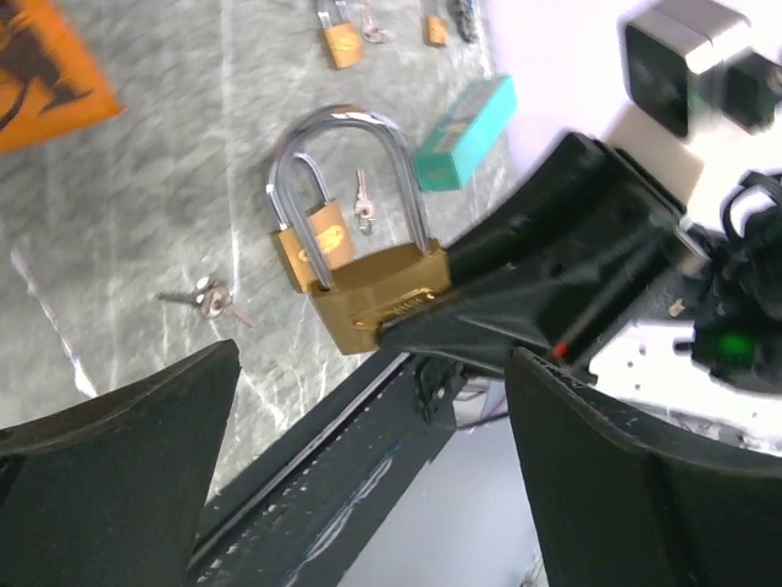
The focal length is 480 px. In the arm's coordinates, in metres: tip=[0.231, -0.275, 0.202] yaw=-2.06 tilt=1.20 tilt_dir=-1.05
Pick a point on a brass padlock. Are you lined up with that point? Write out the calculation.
Brass padlock: at (343, 42)
Going straight down, the gripper lands at: (105, 331)
Gap right in the picture ≈ 0.166 m
Gap up in the picture ≈ 0.233 m
Picture right, in the arm's axes = (cos(yaw), sin(yaw)) = (cos(-2.06), sin(-2.06)) = (-0.470, -0.883)
Picture up, in the arm's axes = (-sin(yaw), cos(yaw)) = (0.883, -0.470)
Move = gap right × picture right + gap up × picture up = 0.166 × (-0.470, -0.883) + 0.233 × (0.883, -0.470) = (0.128, -0.256) m
New position = tip + move = (0.231, -0.275) + (0.128, -0.256) = (0.359, -0.531) m
Length of the move = √(0.128² + (-0.256)²) = 0.286 m
Lined up (within 0.02 m)? 0.286 ≥ 0.02, so no
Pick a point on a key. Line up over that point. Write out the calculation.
Key: at (362, 208)
Going straight down, the gripper lands at: (105, 331)
Gap right in the picture ≈ 0.209 m
Gap up in the picture ≈ 0.106 m
Picture right, in the arm's axes = (cos(yaw), sin(yaw)) = (cos(-2.06), sin(-2.06)) = (-0.470, -0.883)
Picture up, in the arm's axes = (-sin(yaw), cos(yaw)) = (0.883, -0.470)
Move = gap right × picture right + gap up × picture up = 0.209 × (-0.470, -0.883) + 0.106 × (0.883, -0.470) = (-0.005, -0.234) m
New position = tip + move = (0.231, -0.275) + (-0.005, -0.234) = (0.226, -0.509) m
Length of the move = √((-0.005)² + (-0.234)²) = 0.234 m
Lined up before the move (within 0.02 m)? 0.234 ≥ 0.02, so no
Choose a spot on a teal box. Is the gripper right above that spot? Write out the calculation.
Teal box: at (471, 127)
Going straight down, the gripper lands at: (105, 331)
Gap right in the picture ≈ 0.316 m
Gap up in the picture ≈ 0.201 m
Picture right, in the arm's axes = (cos(yaw), sin(yaw)) = (cos(-2.06), sin(-2.06)) = (-0.470, -0.883)
Picture up, in the arm's axes = (-sin(yaw), cos(yaw)) = (0.883, -0.470)
Move = gap right × picture right + gap up × picture up = 0.316 × (-0.470, -0.883) + 0.201 × (0.883, -0.470) = (0.029, -0.373) m
New position = tip + move = (0.231, -0.275) + (0.029, -0.373) = (0.260, -0.648) m
Length of the move = √(0.029² + (-0.373)²) = 0.374 m
Lined up (within 0.02 m)? 0.374 ≥ 0.02, so no
